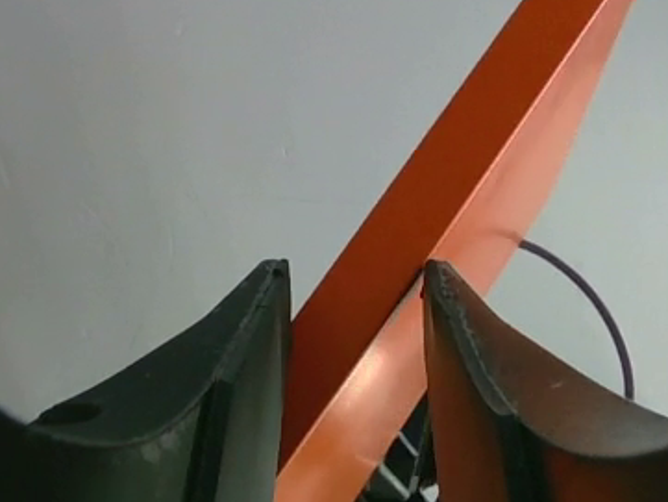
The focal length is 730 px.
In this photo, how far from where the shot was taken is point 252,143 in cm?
69.5

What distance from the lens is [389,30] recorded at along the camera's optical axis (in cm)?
69.7

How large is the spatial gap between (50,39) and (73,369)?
1.035ft

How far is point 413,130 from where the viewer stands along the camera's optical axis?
29.24 inches

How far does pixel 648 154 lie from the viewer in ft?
2.789

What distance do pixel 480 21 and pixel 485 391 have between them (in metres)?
0.700

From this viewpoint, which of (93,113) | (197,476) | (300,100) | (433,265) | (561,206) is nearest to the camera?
(197,476)

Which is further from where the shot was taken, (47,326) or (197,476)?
(47,326)

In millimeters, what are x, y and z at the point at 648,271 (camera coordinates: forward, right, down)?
(909, 398, 25)

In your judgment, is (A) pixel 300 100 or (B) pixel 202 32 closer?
(B) pixel 202 32

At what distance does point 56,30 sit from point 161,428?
0.619m

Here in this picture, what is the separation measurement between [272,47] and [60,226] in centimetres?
25.7

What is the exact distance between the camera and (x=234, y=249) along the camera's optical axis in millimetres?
726

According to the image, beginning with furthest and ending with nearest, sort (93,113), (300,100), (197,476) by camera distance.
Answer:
(300,100), (93,113), (197,476)

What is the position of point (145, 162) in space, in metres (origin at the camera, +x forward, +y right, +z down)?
(0.670, -0.175, -0.083)

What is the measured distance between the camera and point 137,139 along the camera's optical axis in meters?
0.661

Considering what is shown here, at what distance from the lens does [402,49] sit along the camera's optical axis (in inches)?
27.89

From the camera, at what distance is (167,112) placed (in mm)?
660

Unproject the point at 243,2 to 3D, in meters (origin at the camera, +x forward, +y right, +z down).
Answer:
(0.645, -0.083, -0.227)

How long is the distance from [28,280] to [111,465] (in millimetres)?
683

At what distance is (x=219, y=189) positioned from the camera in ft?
2.297

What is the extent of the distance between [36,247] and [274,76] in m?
0.270

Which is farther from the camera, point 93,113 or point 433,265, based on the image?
point 93,113
